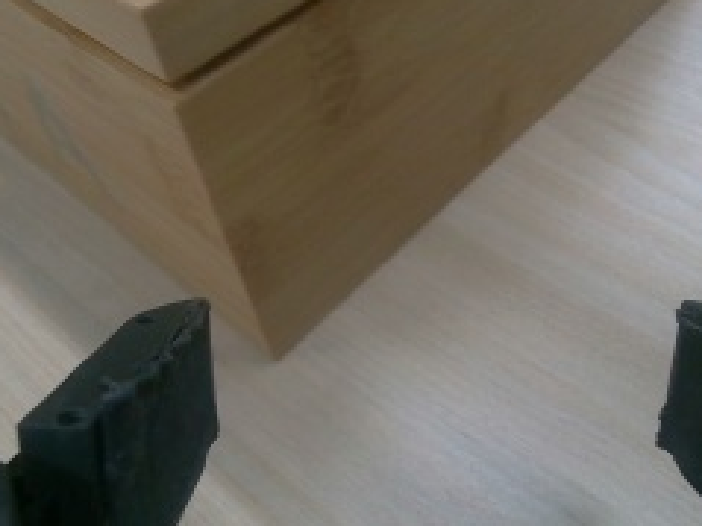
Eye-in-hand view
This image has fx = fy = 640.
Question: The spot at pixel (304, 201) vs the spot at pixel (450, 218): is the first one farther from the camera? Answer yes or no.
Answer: no

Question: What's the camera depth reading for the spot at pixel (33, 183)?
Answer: 19.7 cm

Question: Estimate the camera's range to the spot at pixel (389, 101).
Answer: 13.1 cm

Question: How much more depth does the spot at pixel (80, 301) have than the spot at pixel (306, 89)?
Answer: 5.7 cm

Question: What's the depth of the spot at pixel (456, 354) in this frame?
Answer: 14.8 cm

